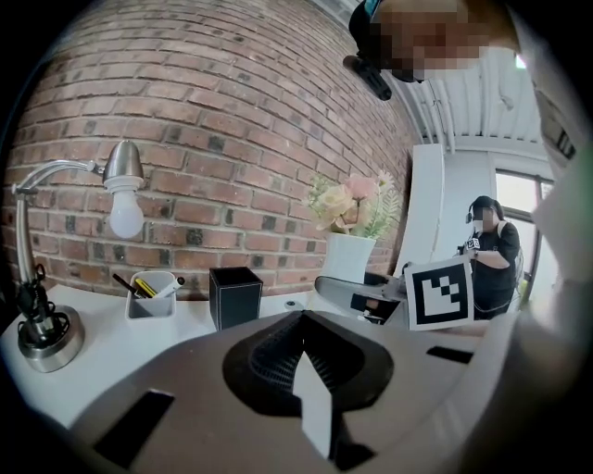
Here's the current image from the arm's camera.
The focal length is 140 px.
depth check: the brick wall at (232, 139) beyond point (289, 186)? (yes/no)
no
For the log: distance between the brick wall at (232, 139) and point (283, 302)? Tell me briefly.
Straight line: 48.0 cm.
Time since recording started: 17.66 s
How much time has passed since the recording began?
17.66 seconds have passed since the recording began.
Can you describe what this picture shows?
A fisheye view over a gripper shows a white desk against a wall, with a lamp, a pen cup, a dark box and a vase of flowers, while people are visible on the right.
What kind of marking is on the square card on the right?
A black-and-white blocky marker pattern
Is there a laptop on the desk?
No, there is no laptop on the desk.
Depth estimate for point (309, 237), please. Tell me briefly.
Close to 49.8 cm.
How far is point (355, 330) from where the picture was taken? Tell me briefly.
7.5 cm.
